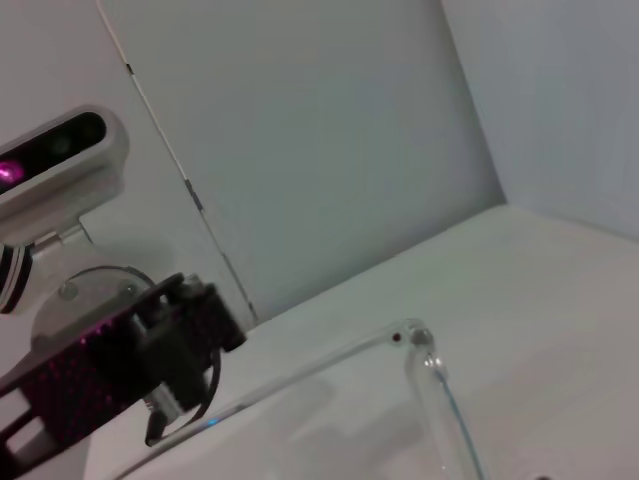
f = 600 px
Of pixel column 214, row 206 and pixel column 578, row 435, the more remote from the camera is pixel column 214, row 206.
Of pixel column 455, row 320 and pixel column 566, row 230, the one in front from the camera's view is pixel column 455, row 320.
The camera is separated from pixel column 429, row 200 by 78.8 centimetres.
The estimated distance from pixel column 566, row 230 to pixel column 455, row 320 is 19.3 centimetres.
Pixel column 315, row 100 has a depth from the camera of 70.4 centimetres.
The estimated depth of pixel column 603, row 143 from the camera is 57.7 centimetres.
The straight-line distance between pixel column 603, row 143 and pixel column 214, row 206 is 41.3 centimetres.
